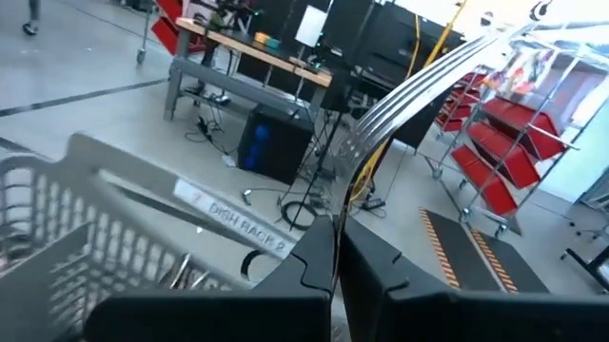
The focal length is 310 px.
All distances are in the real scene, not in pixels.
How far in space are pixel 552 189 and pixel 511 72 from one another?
2611 mm

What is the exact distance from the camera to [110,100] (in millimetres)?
2528

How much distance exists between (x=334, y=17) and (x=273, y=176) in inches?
52.94

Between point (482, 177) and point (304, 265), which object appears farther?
point (482, 177)

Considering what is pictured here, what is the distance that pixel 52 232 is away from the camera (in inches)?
8.98

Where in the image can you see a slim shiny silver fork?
(419, 81)

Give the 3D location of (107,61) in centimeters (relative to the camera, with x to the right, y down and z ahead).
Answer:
(-211.7, -118.9, 324.4)

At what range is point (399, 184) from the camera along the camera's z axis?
11.028 ft

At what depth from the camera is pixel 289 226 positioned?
1.983 meters

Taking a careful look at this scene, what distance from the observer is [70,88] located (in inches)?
96.17

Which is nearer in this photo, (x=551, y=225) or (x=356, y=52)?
(x=356, y=52)

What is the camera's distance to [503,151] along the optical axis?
2937 mm

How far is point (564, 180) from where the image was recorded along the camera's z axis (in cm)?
465.7

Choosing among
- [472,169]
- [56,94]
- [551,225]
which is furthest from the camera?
[551,225]

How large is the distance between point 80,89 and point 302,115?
71.64 inches

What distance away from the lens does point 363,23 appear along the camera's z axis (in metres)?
2.373

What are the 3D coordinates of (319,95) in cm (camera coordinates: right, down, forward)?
(10.4, -61.0, 242.6)

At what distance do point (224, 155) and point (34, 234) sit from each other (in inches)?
89.38
